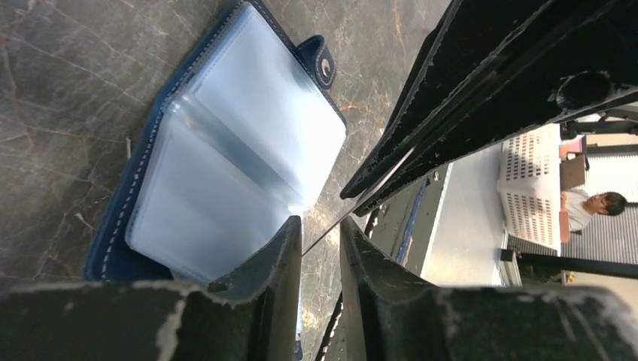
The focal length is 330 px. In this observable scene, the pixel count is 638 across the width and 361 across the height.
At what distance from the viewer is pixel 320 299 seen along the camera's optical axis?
0.219 meters

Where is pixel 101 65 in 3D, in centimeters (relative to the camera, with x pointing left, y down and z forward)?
(8.2, -4.2, 11.8)

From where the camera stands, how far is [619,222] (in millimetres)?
2863

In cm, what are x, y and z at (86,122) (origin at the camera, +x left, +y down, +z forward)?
(8.4, -2.1, 11.4)

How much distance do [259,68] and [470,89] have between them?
109 millimetres

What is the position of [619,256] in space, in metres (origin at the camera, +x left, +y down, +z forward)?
(-2.632, 0.671, 2.871)

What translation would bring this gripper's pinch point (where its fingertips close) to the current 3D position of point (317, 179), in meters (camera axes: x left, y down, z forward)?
(0.002, -0.020, 0.047)

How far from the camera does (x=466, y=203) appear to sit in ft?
1.648

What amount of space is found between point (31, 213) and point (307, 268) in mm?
141

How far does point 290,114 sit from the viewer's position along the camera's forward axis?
17.7 cm

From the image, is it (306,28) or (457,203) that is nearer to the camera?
(306,28)

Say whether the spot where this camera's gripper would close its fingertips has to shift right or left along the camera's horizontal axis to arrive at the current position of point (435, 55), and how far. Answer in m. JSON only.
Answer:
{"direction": "right", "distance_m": 0.030}

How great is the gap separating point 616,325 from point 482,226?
61.5 centimetres

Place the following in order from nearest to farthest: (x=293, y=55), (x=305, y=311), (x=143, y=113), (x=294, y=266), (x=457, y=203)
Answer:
(x=294, y=266) < (x=143, y=113) < (x=293, y=55) < (x=305, y=311) < (x=457, y=203)

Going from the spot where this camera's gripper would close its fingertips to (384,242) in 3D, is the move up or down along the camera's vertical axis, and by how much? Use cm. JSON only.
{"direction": "down", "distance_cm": 3.6}

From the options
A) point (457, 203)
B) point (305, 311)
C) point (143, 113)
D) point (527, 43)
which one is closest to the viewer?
point (527, 43)

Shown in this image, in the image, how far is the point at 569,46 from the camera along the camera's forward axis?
6.6 cm

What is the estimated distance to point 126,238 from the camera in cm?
11.2

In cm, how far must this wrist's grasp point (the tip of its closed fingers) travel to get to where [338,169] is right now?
9.2

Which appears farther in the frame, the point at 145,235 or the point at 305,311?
the point at 305,311

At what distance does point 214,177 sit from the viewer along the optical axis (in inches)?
5.62

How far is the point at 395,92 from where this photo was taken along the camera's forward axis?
31.4cm

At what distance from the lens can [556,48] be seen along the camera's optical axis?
6.8cm

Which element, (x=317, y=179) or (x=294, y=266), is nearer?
(x=294, y=266)

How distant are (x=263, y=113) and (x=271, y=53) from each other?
0.101ft

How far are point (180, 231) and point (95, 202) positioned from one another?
31 millimetres

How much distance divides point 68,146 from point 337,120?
0.140 meters
